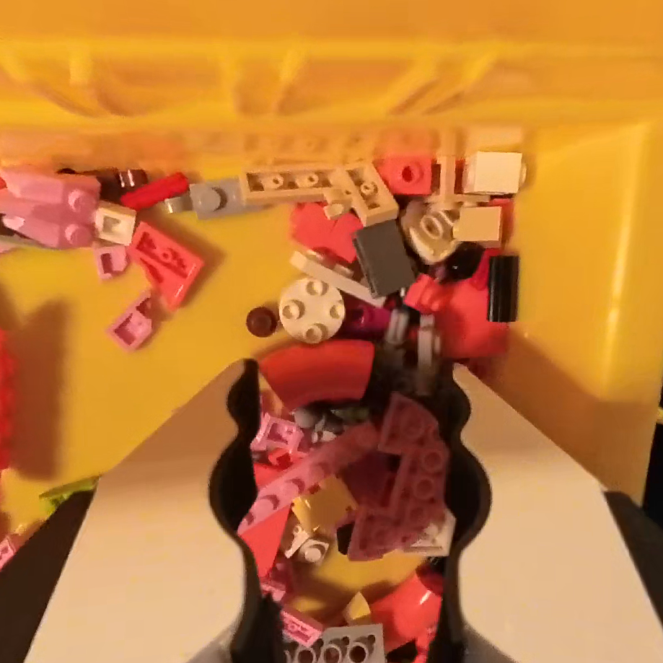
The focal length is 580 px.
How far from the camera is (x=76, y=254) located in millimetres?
145

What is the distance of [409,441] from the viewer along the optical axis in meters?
0.153

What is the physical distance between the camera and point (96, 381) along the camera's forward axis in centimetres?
15.0

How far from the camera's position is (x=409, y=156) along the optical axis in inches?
5.36

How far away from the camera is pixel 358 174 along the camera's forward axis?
0.467 feet

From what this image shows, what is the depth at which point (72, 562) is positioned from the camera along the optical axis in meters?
0.077

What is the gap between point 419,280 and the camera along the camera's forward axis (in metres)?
0.141

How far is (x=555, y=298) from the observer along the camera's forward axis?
0.133 metres

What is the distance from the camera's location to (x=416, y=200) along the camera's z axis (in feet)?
0.476
